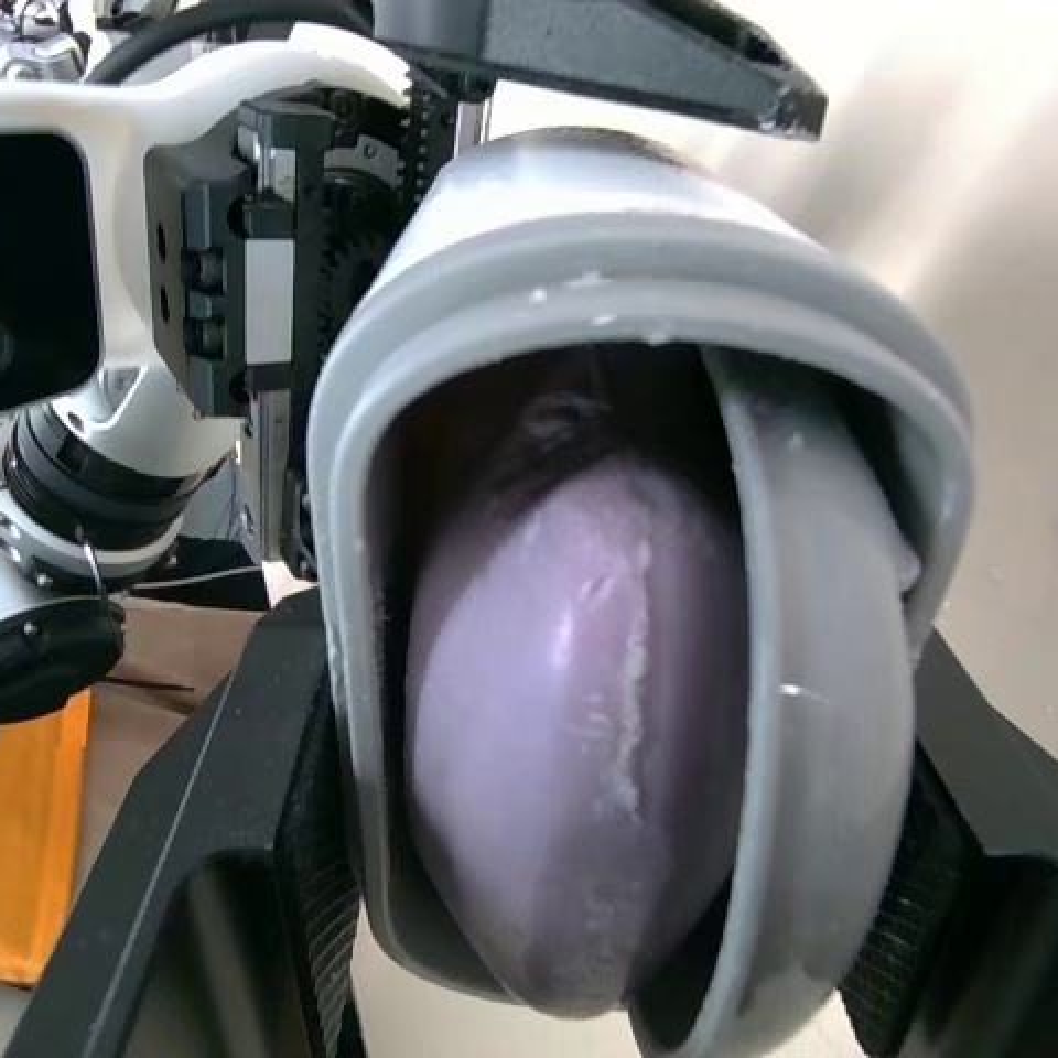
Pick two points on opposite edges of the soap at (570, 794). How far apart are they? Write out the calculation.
Actual span: about 4.4 cm
Edge pixels: (557, 1012), (595, 400)
Span in the image = sqrt((595 - 557)^2 + (1012 - 400)^2) = 613 px
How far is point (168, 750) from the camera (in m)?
0.065
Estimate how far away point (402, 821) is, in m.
0.069
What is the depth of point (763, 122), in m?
0.072
